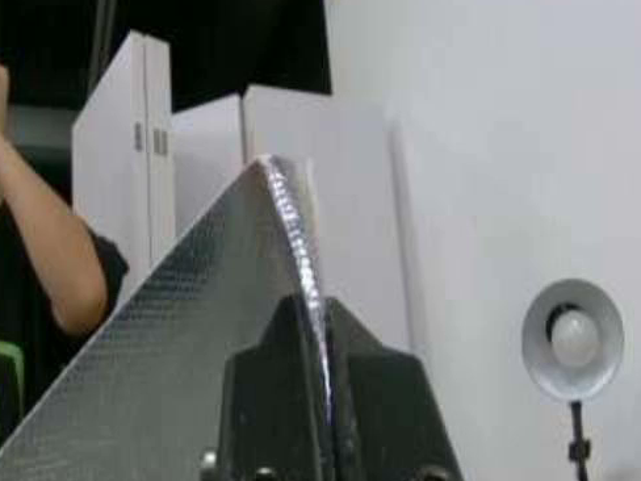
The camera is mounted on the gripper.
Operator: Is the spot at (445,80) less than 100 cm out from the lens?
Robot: no
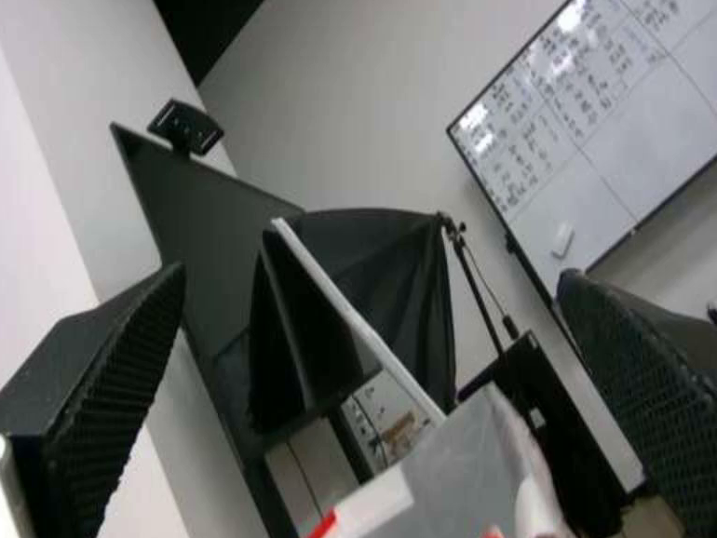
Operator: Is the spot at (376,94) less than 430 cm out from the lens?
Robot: yes
